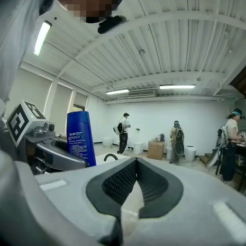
1. Check if the cardboard box at pixel (x=155, y=150) is closer to camera than the bottle at pixel (x=80, y=139). Yes or no?
no
2. How much extra distance from the camera does the surface at (x=119, y=104) have compared with the surface at (x=143, y=70) in feet?
8.6 ft
3. does the surface at (x=104, y=116) sit further than 7.6 ft away from the lens
Yes or no?
yes
4. Say which is more distant from the camera: the surface at (x=83, y=134) or the surface at (x=171, y=90).
the surface at (x=171, y=90)
5. So how far away from us is the surface at (x=178, y=126) in this picture in feet?
7.6 ft
6. Where along the depth axis is the surface at (x=118, y=94), counting from the camera in feet?
13.6 ft
7. From the cardboard box at pixel (x=155, y=150), how far is the bottle at pixel (x=80, y=139) in feet?
9.8 ft
